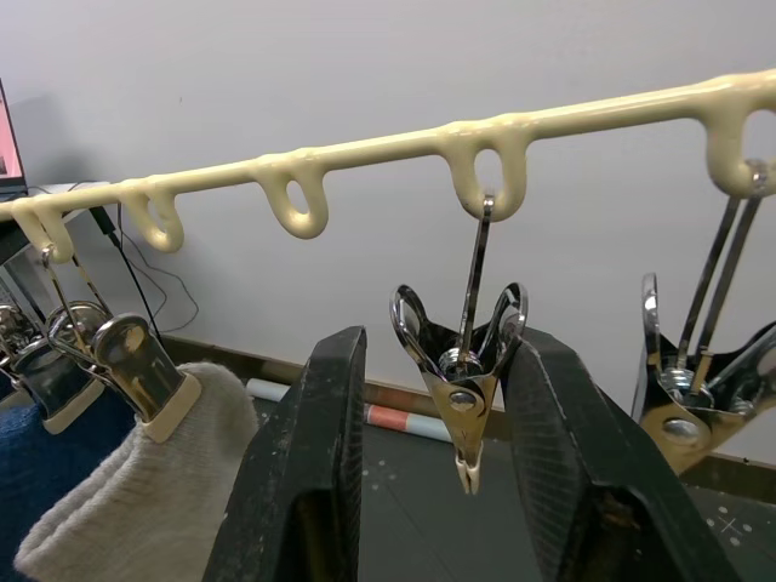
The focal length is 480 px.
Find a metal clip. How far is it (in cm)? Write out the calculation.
Location: (462, 363)
Opposite edges: (419, 366), (523, 329)
Size in pixels = sqrt((523 - 419)^2 + (366 - 329)^2) = 110 px
Actual size: about 2.3 cm
Distance from the camera = focal length * actual size / size in pixels = 480 * 2.3 / 110 = 10.0 cm
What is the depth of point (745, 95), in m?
0.075
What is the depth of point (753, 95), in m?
0.075
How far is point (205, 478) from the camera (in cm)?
14.9
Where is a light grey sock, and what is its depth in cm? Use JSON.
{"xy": [141, 521], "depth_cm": 13.8}
